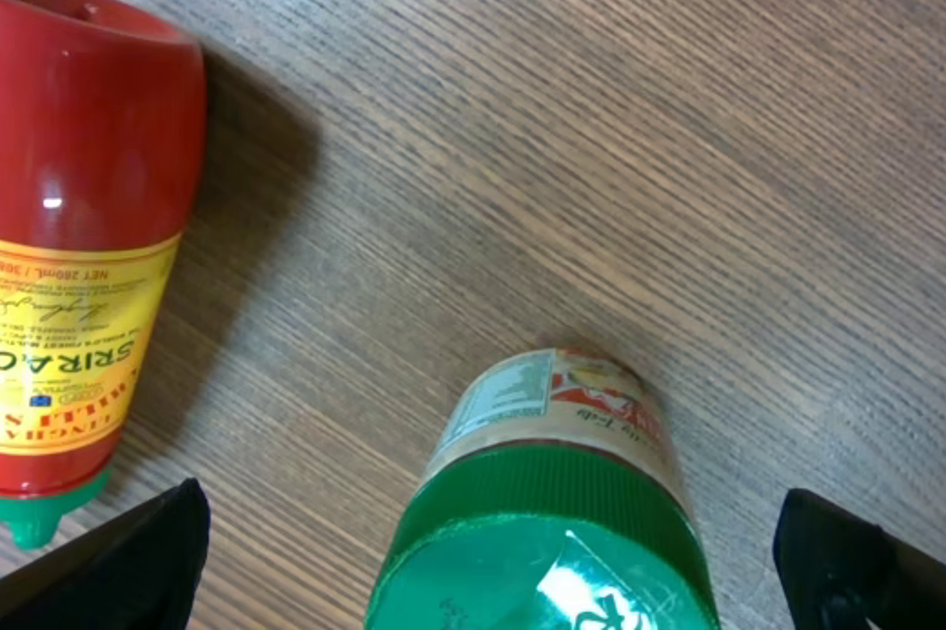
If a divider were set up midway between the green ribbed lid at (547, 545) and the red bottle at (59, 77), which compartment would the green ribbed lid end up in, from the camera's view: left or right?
right
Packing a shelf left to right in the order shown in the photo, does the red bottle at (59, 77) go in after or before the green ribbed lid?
before
